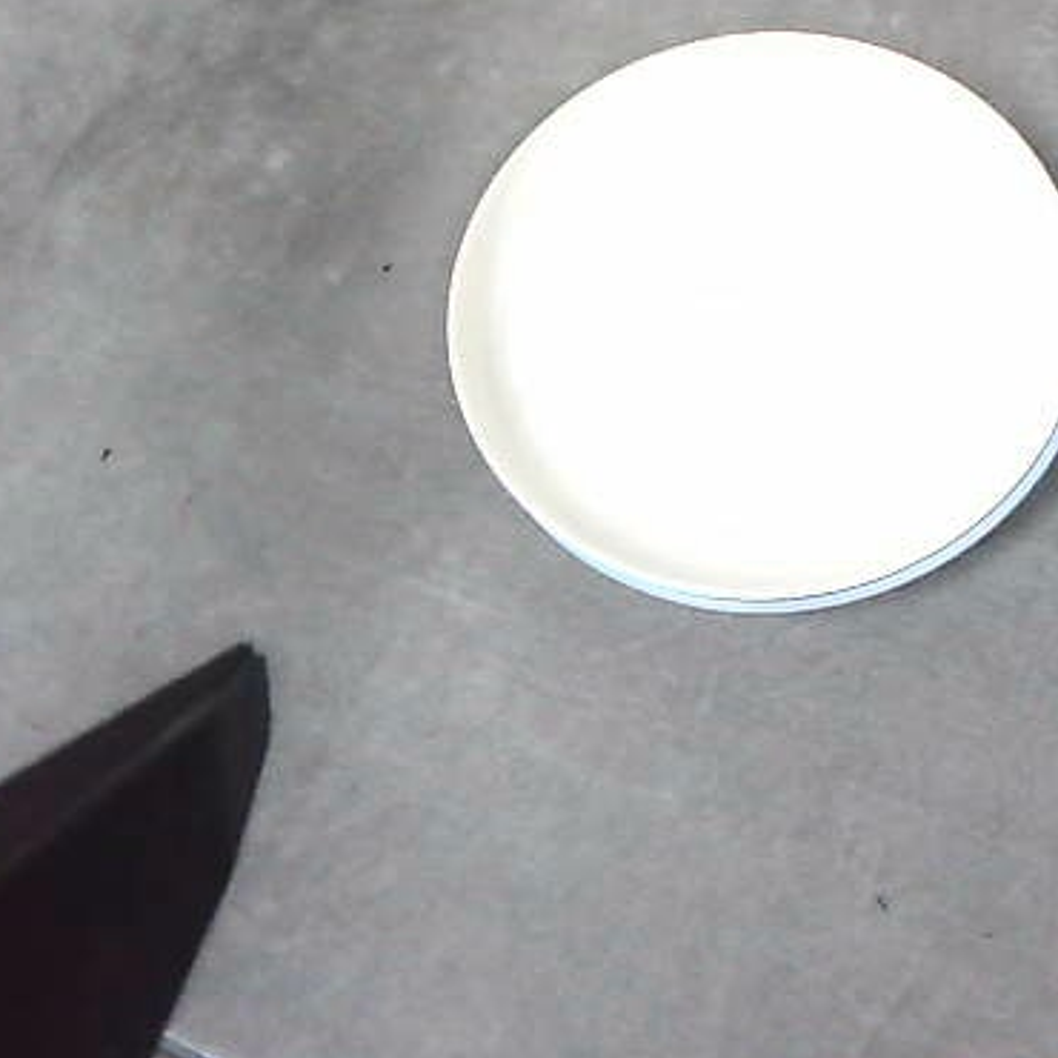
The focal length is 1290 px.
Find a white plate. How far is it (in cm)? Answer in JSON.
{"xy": [764, 307], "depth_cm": 44.0}
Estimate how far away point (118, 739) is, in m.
0.101
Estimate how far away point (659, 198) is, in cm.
46.3
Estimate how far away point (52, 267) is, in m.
0.519
